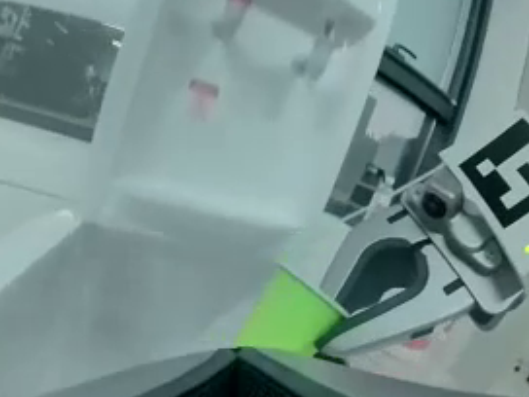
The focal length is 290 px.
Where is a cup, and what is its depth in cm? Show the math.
Position in the image: (290, 314)
Opposite edges: (255, 303), (316, 342)
Apparent size = sqrt((316 - 255)^2 + (342 - 303)^2) = 72 px
Physical size: about 5.0 cm
Distance from the camera = focal length * physical size / apparent size = 290 * 5.0 / 72 = 20.1 cm
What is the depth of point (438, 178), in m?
0.169
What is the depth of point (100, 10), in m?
0.796
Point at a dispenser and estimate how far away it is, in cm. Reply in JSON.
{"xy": [244, 47], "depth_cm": 30.6}
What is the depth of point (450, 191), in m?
0.160
